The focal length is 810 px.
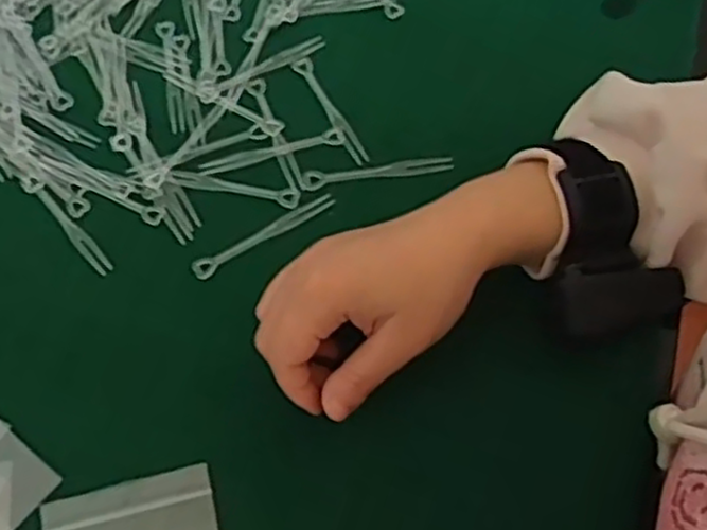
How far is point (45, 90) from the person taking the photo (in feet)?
1.675

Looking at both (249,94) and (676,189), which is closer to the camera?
(676,189)

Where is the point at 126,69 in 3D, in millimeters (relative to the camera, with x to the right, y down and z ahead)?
(-142, -123, 516)

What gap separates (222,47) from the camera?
519mm

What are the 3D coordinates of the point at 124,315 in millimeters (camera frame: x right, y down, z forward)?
(-123, 27, 442)

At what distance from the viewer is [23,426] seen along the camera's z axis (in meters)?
0.417

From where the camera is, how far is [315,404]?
39.6 cm

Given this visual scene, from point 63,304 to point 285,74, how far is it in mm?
190

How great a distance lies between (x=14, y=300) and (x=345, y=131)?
0.682 ft

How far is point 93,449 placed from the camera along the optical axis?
40.8 cm

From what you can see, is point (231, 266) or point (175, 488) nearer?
point (175, 488)

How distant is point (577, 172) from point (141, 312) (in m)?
0.239

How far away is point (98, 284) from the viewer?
0.451 m

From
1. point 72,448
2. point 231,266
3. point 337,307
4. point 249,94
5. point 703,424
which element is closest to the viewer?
point 703,424

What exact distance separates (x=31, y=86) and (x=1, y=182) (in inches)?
2.68

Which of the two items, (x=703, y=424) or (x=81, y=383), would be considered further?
(x=81, y=383)

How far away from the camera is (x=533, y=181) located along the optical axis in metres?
0.391

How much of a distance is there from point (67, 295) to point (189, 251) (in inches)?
2.72

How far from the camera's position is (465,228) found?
0.382m

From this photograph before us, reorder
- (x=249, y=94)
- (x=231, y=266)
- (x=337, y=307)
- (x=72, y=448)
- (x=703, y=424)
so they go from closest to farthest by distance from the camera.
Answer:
(x=703, y=424)
(x=337, y=307)
(x=72, y=448)
(x=231, y=266)
(x=249, y=94)

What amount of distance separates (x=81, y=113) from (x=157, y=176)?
0.069 meters

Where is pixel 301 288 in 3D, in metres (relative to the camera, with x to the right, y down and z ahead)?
(-0.024, 0.011, 0.374)

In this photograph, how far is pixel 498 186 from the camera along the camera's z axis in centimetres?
39.7
